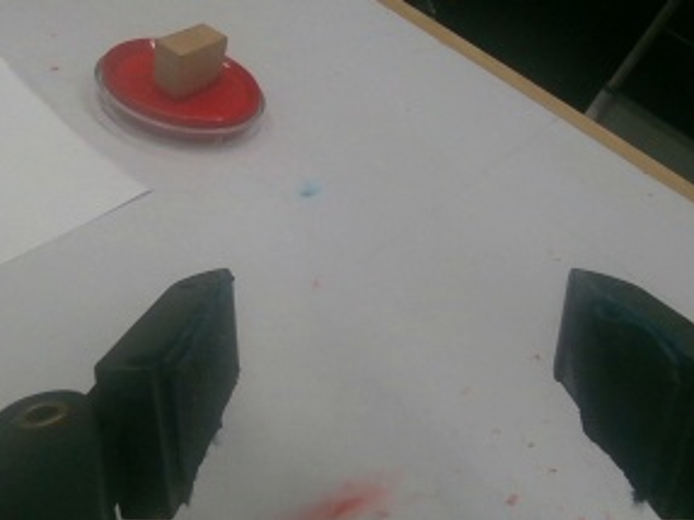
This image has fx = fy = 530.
object length the small wooden block (cm): 3.7
real distance the small wooden block at (192, 49) to the round red ink dish at (214, 114) (cm): 2.9
